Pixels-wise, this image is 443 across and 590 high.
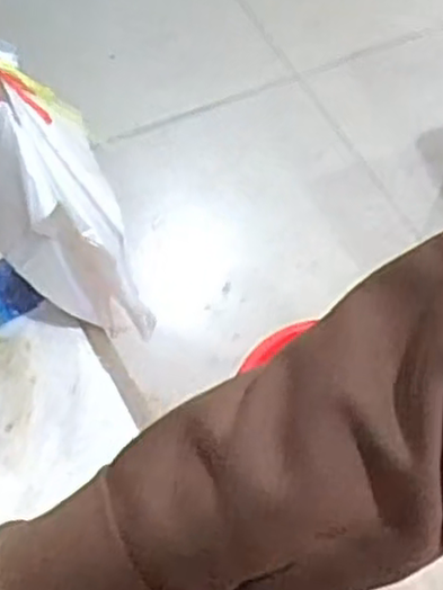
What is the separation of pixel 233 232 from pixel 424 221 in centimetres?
40.0

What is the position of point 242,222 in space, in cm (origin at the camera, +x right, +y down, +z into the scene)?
(4.5, -15.0, 161.3)

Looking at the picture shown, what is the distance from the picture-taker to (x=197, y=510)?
0.332 meters

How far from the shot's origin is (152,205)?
162.4 cm

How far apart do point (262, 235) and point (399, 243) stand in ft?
0.933

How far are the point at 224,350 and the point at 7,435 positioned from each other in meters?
0.724

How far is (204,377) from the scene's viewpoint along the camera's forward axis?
1.542 m

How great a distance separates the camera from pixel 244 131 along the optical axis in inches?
69.75

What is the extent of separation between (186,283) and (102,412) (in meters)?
0.698

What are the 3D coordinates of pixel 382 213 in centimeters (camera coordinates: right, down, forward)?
(33.4, -16.9, 160.3)

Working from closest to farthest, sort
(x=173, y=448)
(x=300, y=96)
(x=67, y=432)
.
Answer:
(x=173, y=448), (x=67, y=432), (x=300, y=96)

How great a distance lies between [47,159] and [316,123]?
3.576ft

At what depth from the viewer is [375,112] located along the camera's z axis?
6.610ft

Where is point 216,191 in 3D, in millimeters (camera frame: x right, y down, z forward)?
(-9, -221, 1678)

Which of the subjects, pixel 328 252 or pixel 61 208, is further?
pixel 328 252

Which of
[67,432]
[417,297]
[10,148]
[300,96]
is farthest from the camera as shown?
[300,96]

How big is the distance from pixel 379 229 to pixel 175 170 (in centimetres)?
45.8

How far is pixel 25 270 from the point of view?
0.894m

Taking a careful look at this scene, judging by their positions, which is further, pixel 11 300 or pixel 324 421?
pixel 11 300

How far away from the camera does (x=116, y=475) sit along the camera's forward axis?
0.343 meters

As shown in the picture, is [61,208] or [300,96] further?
[300,96]

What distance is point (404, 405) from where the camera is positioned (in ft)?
0.940

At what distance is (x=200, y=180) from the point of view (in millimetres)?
1718
